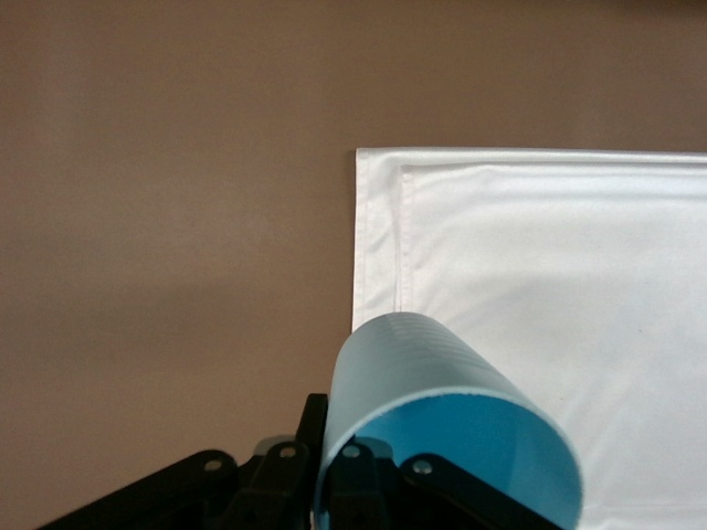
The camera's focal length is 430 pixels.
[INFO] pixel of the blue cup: x=442, y=410
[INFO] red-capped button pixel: no red-capped button in this image
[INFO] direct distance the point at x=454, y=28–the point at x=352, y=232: 213 mm
